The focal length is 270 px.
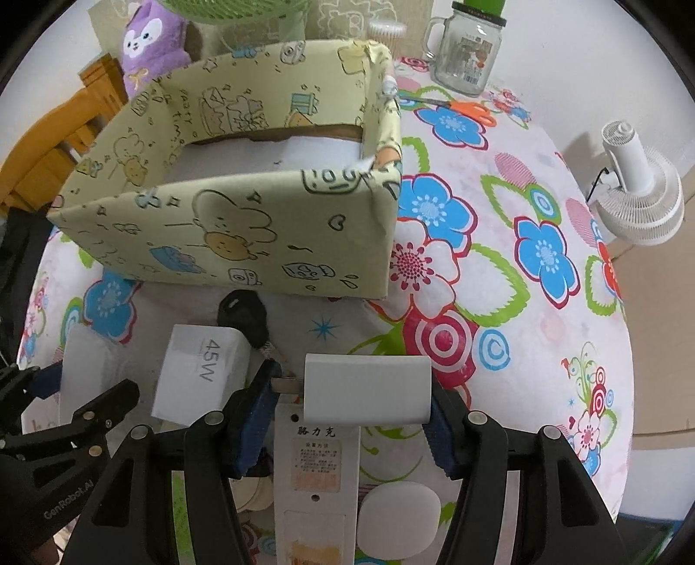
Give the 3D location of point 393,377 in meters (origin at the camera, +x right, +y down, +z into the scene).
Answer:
(0.016, 0.027, 0.087)

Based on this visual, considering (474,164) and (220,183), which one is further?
(474,164)

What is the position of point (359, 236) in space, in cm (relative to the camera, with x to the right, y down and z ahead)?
(0.5, -2.1, 9.0)

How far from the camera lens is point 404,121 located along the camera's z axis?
229 millimetres

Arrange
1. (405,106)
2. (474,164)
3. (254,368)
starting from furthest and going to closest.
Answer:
1. (405,106)
2. (474,164)
3. (254,368)

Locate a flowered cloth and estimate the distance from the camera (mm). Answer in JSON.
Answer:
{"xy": [499, 243], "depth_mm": 181}

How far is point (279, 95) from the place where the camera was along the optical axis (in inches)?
6.25

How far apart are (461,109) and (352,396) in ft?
1.12

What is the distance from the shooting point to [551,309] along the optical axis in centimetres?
16.3

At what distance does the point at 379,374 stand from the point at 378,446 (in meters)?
0.08

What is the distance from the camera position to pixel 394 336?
0.16 meters

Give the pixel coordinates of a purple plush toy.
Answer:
(150,47)

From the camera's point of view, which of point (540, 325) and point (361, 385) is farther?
point (540, 325)

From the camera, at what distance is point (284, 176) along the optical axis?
7.1 centimetres

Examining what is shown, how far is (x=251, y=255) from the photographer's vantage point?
0.11 meters

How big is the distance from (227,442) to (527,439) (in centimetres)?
9.3

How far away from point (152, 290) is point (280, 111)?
0.567 ft

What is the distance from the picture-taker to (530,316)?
0.16 meters

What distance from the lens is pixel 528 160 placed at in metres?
0.22
